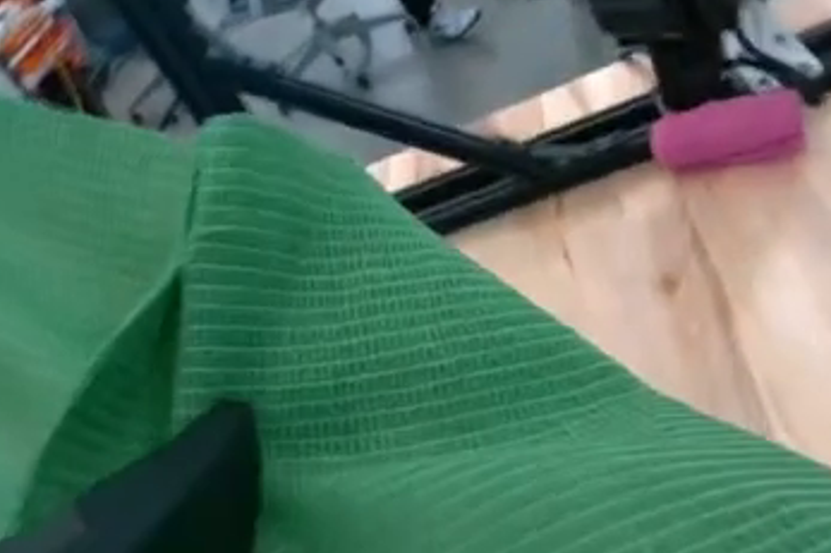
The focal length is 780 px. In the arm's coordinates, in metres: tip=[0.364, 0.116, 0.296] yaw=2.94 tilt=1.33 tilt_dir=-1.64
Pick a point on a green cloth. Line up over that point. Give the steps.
Green cloth: pixel (408, 412)
Spot straight below the gripper: (454, 443)
Gap right in the image ≈ -0.001 m
Gap up in the image ≈ -0.003 m
Image right, in the arm's axes = (cos(yaw), sin(yaw)) = (cos(2.94), sin(2.94)) = (-0.980, 0.200)
Image up, in the arm's axes = (-sin(yaw), cos(yaw)) = (-0.200, -0.980)
Move = gap right × image right + gap up × image up = -0.001 × (-0.980, 0.200) + (-0.003) × (-0.200, -0.980) = (0.002, 0.003) m
Target = tip + move = (0.364, 0.116) + (0.002, 0.003) = (0.366, 0.119) m
Length of the move = √(0.002² + 0.003²) = 0.004 m
Lined up before moving (within 0.02 m)? 0.004 < 0.02, so yes
